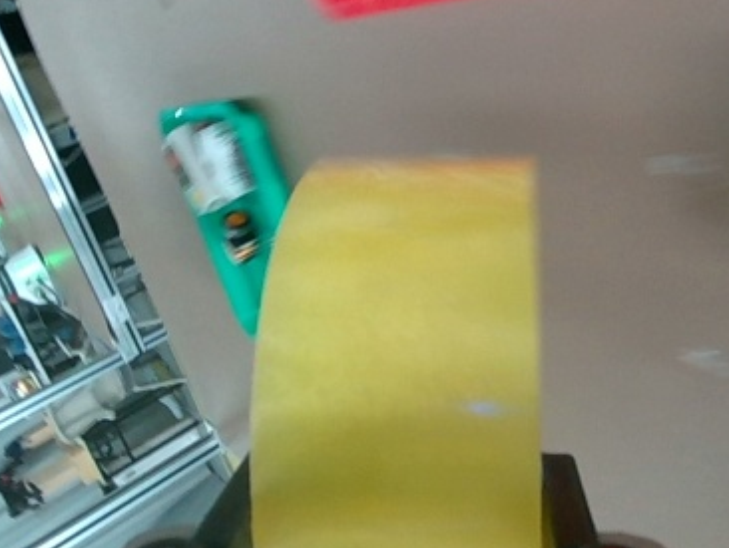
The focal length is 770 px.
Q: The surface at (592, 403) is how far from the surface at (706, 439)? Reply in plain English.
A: 10.0 centimeters
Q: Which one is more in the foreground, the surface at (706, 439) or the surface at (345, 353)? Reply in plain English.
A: It's the surface at (345, 353).
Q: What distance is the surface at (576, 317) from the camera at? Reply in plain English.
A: The surface at (576, 317) sits about 54.7 centimeters away.
